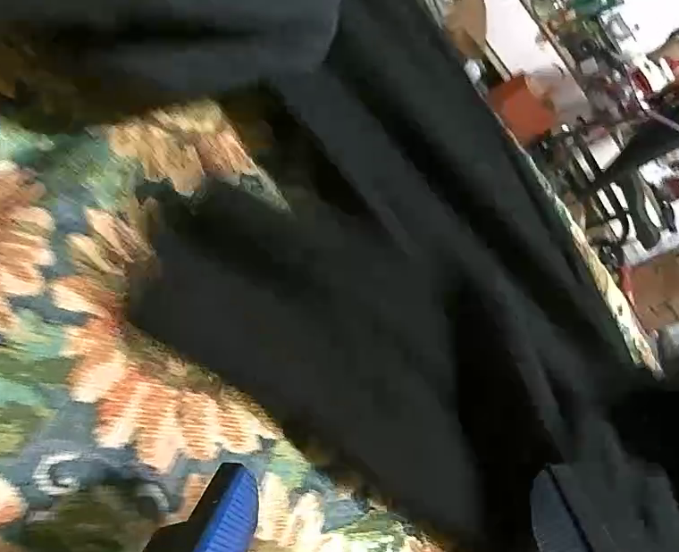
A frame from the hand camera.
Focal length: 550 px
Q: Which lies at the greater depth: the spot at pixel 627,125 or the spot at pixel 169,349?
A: The spot at pixel 627,125.
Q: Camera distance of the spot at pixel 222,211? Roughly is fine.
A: ~13 centimeters.
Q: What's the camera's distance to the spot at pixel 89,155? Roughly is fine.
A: ~11 centimeters.
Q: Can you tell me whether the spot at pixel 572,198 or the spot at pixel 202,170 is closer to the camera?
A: The spot at pixel 202,170.
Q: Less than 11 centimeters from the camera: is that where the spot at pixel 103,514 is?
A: Yes.
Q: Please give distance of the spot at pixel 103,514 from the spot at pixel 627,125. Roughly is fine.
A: ~201 centimeters.
